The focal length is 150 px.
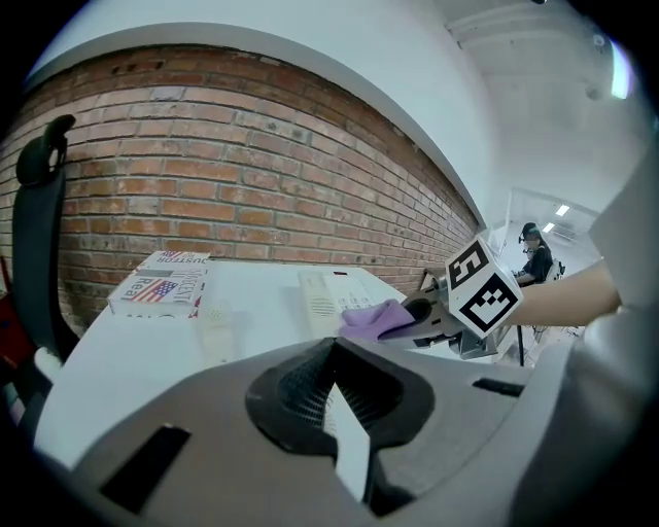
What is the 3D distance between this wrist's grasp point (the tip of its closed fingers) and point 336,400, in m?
0.124

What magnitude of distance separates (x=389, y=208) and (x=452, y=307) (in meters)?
0.703

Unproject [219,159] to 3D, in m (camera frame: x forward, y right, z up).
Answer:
(0.345, -0.324, 0.302)

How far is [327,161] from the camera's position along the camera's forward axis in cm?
50.5

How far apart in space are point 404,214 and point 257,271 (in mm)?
782

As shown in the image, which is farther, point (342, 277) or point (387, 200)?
point (387, 200)

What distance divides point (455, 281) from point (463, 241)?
6.560ft

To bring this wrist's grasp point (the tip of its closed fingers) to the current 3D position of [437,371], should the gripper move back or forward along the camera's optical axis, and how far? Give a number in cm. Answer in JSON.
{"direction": "back", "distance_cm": 5.7}

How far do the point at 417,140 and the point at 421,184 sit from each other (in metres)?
0.276

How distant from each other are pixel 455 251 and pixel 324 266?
1.613 meters

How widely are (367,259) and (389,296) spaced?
1.019ft

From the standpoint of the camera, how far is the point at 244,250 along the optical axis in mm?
480

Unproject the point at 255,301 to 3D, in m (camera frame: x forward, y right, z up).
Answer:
(0.316, -0.165, -0.085)

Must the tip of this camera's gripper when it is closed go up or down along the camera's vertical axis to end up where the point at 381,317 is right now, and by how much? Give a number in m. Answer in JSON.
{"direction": "down", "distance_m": 0.026}

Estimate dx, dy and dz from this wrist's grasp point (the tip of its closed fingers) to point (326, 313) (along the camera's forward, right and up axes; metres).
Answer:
(0.160, -0.016, -0.038)

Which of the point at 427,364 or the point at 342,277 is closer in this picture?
the point at 427,364

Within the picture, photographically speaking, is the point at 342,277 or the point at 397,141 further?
the point at 397,141

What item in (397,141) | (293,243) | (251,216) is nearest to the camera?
(251,216)

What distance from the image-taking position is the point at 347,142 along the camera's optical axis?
20.00 inches

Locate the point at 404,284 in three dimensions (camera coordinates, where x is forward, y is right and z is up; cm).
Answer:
(105.8, 52.6, -16.0)

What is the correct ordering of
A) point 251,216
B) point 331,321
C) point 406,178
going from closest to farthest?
point 331,321, point 251,216, point 406,178

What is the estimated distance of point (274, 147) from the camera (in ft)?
1.336

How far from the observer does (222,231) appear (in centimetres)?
42.4

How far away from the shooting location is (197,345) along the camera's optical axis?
0.171 meters

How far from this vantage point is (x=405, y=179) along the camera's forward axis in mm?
718

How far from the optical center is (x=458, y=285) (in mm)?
139

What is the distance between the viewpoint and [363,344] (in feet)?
0.316
